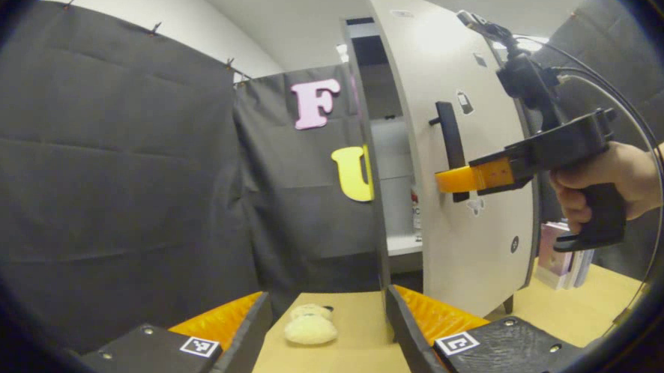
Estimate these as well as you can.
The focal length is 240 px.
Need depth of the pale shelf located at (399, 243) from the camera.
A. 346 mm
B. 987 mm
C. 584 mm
C. 584 mm
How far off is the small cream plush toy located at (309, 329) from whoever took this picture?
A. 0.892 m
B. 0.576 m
B. 0.576 m
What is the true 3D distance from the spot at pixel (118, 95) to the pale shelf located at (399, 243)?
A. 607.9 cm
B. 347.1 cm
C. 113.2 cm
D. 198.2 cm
C. 113.2 cm
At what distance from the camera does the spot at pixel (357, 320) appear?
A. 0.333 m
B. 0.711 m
B. 0.711 m
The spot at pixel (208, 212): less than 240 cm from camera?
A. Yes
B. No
A. Yes
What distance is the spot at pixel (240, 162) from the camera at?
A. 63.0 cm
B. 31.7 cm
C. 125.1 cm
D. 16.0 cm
C. 125.1 cm
